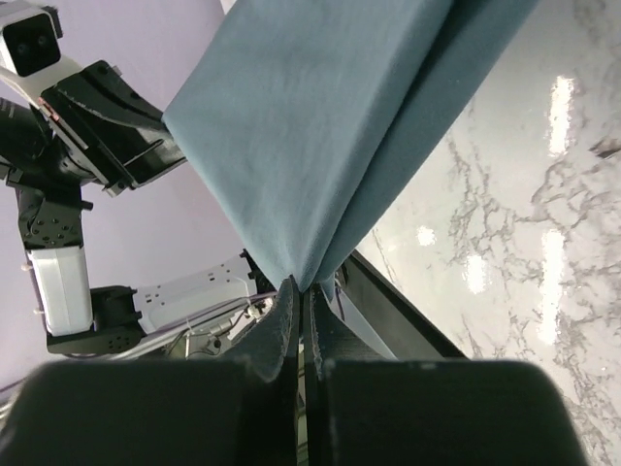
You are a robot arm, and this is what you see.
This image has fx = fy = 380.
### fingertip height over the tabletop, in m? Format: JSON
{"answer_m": 0.135}

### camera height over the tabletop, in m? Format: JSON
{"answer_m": 0.152}

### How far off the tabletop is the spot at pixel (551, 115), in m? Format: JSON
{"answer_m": 0.000}

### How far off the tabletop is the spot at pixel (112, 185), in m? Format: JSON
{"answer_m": 0.231}

